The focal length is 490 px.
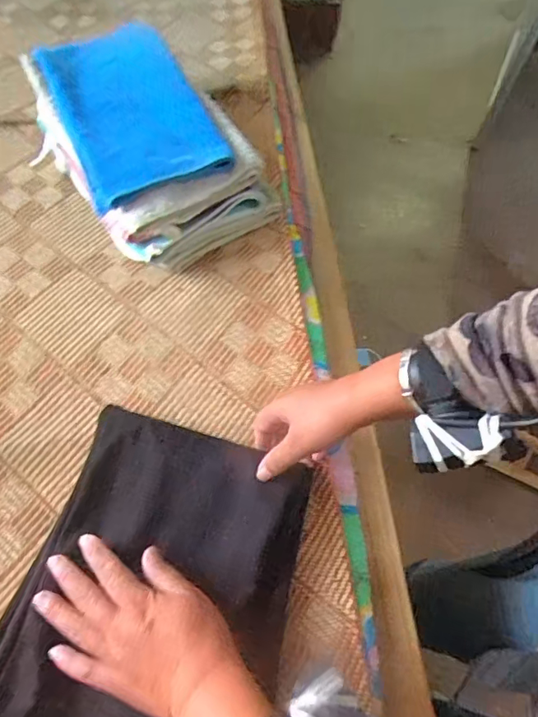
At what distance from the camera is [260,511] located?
46.2cm

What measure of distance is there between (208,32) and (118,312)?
1.887 ft

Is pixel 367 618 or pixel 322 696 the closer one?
pixel 322 696

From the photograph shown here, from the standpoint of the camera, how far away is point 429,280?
5.572 feet

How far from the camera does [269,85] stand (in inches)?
29.31

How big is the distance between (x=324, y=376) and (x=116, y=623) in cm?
30.3

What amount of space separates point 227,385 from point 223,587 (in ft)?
0.650

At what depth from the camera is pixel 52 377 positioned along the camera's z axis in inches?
20.78

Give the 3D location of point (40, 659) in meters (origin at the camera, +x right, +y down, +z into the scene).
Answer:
(-0.178, 0.235, 0.381)

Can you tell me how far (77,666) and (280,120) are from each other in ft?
2.389

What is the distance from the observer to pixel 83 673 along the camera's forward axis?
37.0 centimetres

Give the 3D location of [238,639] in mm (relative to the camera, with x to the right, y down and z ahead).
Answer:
(-25, 237, 412)

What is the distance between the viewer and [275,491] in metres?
0.467

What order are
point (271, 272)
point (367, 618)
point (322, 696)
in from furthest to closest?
point (271, 272) → point (367, 618) → point (322, 696)

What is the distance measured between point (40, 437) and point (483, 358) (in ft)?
1.377

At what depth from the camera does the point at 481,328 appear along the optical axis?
1.123 feet

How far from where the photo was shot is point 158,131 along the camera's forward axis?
56.5 cm

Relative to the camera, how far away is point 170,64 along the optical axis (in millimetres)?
621

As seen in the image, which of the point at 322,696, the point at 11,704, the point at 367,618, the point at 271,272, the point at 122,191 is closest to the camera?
the point at 322,696

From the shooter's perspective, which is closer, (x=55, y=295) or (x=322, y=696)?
(x=322, y=696)

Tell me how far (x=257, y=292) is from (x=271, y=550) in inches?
11.24

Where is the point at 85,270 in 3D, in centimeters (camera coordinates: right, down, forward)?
(-22.2, -10.6, 59.2)

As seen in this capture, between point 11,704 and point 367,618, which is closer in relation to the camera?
point 11,704
